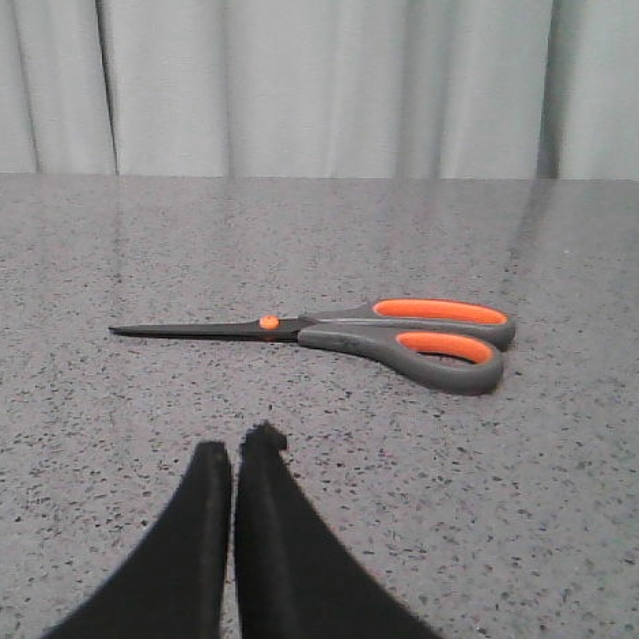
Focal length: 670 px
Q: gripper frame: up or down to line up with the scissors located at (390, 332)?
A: Down
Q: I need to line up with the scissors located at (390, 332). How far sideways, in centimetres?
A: Right 7.9 centimeters
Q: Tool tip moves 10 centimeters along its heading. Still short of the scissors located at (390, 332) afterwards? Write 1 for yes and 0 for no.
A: 1
